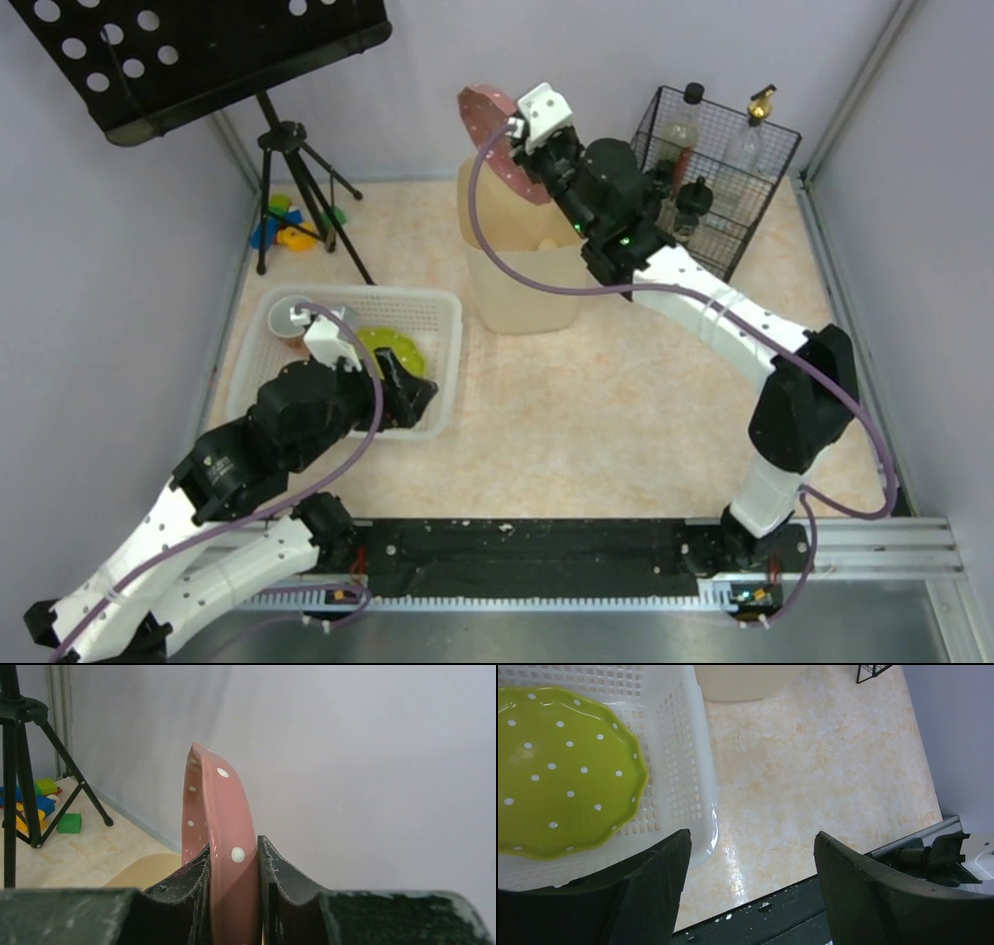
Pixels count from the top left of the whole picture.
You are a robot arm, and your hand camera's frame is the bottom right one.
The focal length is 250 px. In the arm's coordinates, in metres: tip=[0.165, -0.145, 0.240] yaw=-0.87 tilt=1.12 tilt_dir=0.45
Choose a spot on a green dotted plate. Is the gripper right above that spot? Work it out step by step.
Green dotted plate: at (556, 769)
Going straight down, the gripper lands at: (675, 847)
Gap right in the picture: about -0.143 m
Gap up in the picture: about 0.085 m
Picture right, in the arm's axes = (cos(yaw), sin(yaw)) = (cos(-0.87), sin(-0.87)) = (0.645, -0.764)
Picture up, in the arm's axes = (-sin(yaw), cos(yaw)) = (0.764, 0.645)
Move = gap right * picture right + gap up * picture up = -0.143 * (0.645, -0.764) + 0.085 * (0.764, 0.645) = (-0.027, 0.164) m
New position = tip + move = (0.165, -0.145) + (-0.027, 0.164) = (0.138, 0.019) m
Length of the move = sqrt((-0.027)^2 + 0.164^2) = 0.166 m
Lined up (within 0.02 m)? 0.166 >= 0.02, so no
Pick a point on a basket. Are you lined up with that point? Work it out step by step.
Basket: at (685, 753)
Going straight down, the gripper lands at: (675, 847)
Gap right in the picture: about -0.010 m (measured parallel to the ground, though from here the point appears right of the landing spot)
Gap up in the picture: about 0.108 m
Picture right, in the arm's axes = (cos(yaw), sin(yaw)) = (cos(-0.87), sin(-0.87)) = (0.645, -0.764)
Picture up, in the arm's axes = (-sin(yaw), cos(yaw)) = (0.764, 0.645)
Move = gap right * picture right + gap up * picture up = -0.010 * (0.645, -0.764) + 0.108 * (0.764, 0.645) = (0.076, 0.077) m
New position = tip + move = (0.165, -0.145) + (0.076, 0.077) = (0.241, -0.068) m
Length of the move = sqrt(0.076^2 + 0.077^2) = 0.108 m
Lined up (within 0.02 m)? 0.108 >= 0.02, so no
